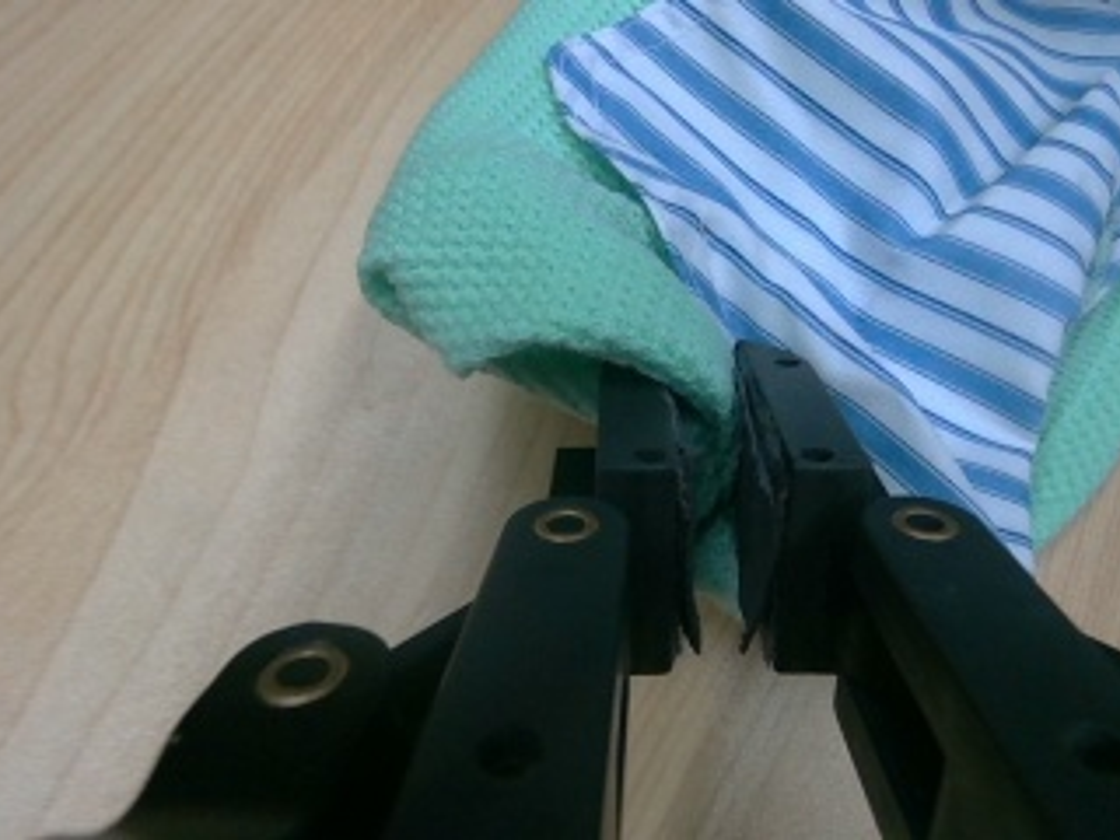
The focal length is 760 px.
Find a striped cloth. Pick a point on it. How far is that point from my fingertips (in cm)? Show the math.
Where the fingertips would meet: pixel (713, 463), depth ≈ 11.2 cm
Striped cloth: pixel (904, 162), depth ≈ 12.4 cm
Forward = object depth - fingertip depth = 12.4 - 11.2 = 1.2 cm
Right of the fingertips ≈ 3.3 cm
Down from the fingertips ≈ -4.9 cm
Straight-line distance = sqrt(forward^2 + right^2 + down^2) = sqrt(1.2^2 + 3.3^2 + (-4.9)^2) = 6.0 cm
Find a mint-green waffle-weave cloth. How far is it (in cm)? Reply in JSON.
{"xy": [512, 260], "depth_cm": 9.3}
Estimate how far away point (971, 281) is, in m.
0.115
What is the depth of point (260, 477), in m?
0.129
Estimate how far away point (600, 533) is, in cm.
7.3
